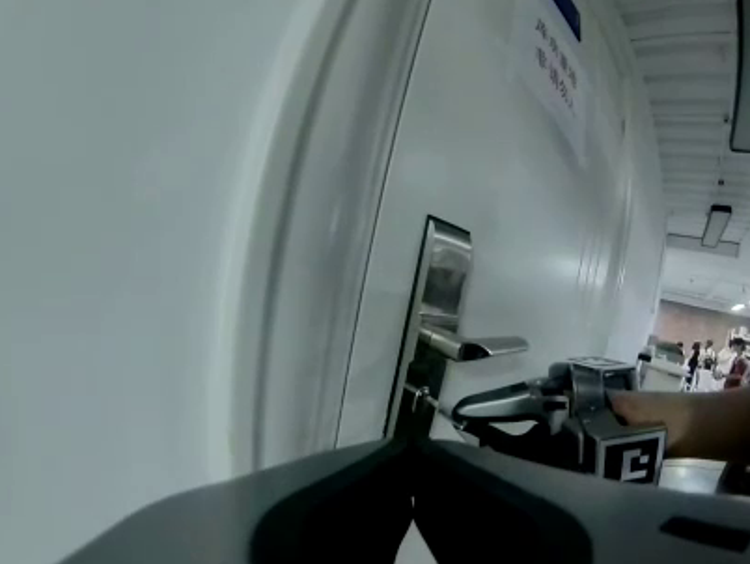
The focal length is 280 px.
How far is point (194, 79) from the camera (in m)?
0.128
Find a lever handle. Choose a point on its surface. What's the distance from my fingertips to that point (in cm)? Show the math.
Where the fingertips would meet: at (422, 433), depth ≈ 11.0 cm
Lever handle: at (446, 344), depth ≈ 28.9 cm
Ahead = object depth - fingertip depth = 28.9 - 11.0 = 17.9 cm
Right of the fingertips ≈ 3.8 cm
Down from the fingertips ≈ -1.1 cm
Total distance = √(ahead² + right² + down²) = √(17.9² + 3.8² + (-1.1)²) = 18.3 cm
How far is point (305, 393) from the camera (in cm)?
21.9
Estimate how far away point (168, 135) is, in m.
0.129
